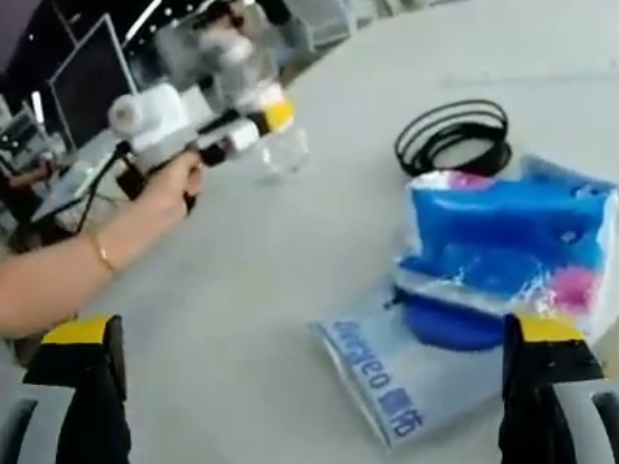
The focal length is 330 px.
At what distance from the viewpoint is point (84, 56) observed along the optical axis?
542 millimetres

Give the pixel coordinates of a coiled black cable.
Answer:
(455, 138)

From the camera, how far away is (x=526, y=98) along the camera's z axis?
0.29 m

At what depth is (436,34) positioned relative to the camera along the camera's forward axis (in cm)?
57.9

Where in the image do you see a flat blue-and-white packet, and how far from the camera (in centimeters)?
(388,367), 17.4 centimeters

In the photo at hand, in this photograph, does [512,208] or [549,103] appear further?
[549,103]

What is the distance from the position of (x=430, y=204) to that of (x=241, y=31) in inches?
107.18

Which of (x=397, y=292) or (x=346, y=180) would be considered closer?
(x=397, y=292)

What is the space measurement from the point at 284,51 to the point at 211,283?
2.98 m

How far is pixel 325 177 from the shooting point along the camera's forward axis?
379 millimetres

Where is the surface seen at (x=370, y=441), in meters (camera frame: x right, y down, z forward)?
(0.034, 0.123, 0.161)

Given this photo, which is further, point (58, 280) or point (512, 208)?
point (58, 280)

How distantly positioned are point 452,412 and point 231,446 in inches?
5.74

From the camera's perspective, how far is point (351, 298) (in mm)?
243

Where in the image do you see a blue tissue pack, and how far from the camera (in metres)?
[514, 249], 0.163 metres

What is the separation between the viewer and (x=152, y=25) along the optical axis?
3.67m

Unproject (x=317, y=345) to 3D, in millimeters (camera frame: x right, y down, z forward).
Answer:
(5, 82, 227)

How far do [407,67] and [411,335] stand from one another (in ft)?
1.60

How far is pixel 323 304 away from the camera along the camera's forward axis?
251mm

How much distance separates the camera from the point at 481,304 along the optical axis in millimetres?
164
